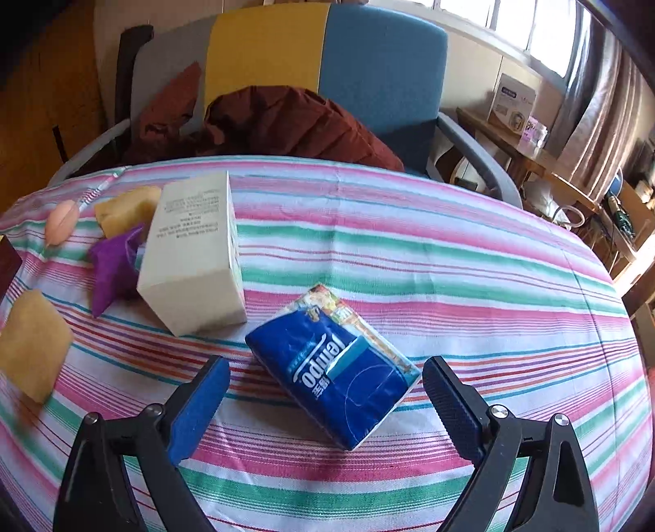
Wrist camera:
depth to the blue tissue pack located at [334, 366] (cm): 10.8
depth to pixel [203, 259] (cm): 10.8
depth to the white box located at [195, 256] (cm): 10.9
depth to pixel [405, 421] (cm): 11.6
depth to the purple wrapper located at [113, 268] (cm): 12.4
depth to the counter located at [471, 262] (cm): 19.4
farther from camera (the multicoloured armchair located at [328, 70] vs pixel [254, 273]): multicoloured armchair located at [328, 70]
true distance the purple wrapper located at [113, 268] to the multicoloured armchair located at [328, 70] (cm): 75.2
